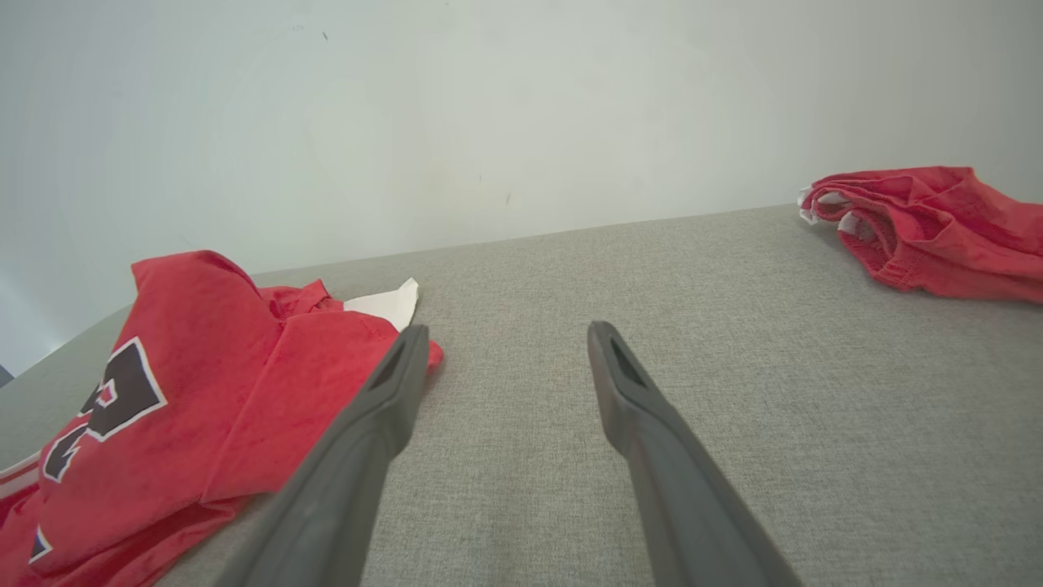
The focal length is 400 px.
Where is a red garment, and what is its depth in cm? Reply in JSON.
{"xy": [939, 235], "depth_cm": 20.4}
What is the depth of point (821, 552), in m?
0.14
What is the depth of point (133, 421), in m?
0.18
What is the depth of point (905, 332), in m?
0.21
